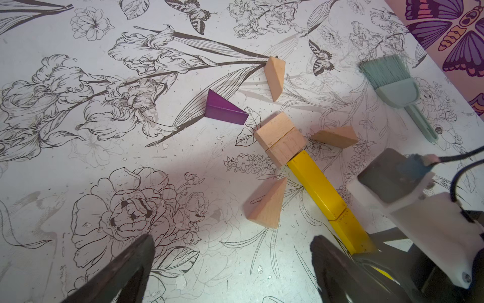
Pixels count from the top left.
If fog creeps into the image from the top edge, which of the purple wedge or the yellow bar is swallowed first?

the purple wedge

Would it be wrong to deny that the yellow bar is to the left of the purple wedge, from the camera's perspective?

no

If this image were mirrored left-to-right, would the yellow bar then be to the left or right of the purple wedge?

left

